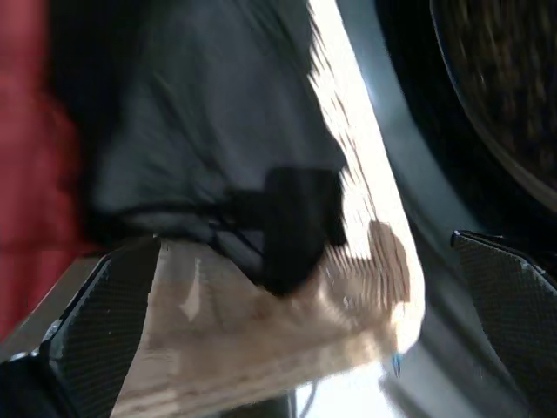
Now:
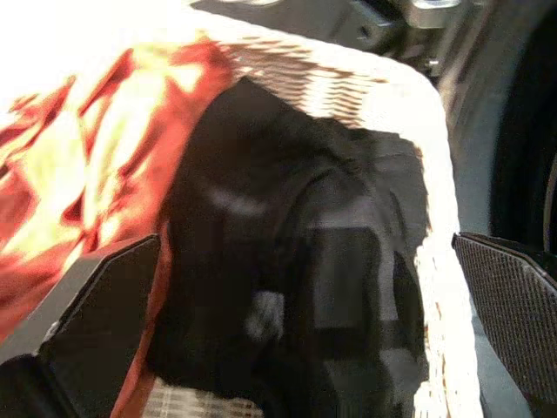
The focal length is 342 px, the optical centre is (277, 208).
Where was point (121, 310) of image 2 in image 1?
on the gripper
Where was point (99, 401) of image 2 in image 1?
on the gripper
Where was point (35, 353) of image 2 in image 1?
on the gripper
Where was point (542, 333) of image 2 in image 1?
on the gripper
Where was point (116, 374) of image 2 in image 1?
on the gripper
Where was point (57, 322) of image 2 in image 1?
on the gripper
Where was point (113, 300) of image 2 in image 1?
on the gripper
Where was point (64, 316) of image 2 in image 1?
on the gripper
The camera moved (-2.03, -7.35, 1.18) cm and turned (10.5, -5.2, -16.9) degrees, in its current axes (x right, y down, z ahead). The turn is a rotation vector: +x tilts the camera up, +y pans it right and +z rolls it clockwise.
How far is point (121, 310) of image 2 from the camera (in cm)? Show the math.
Same point in image 1: it moves with the camera, so can't triangulate
Depth by eye ≈ 7.9 cm
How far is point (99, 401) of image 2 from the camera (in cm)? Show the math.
Same point in image 1: it moves with the camera, so can't triangulate
Depth by eye ≈ 6.9 cm
